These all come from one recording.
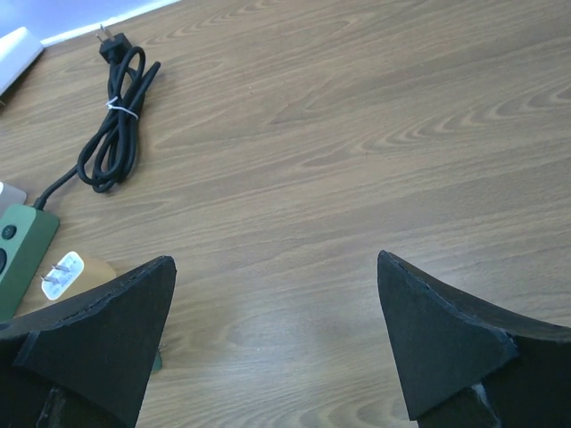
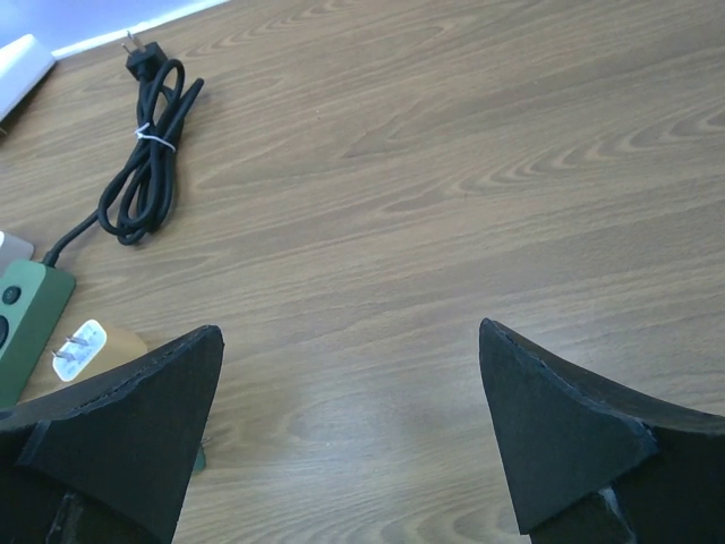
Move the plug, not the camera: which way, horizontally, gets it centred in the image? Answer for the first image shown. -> Right.
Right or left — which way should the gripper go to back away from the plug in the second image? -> Right.
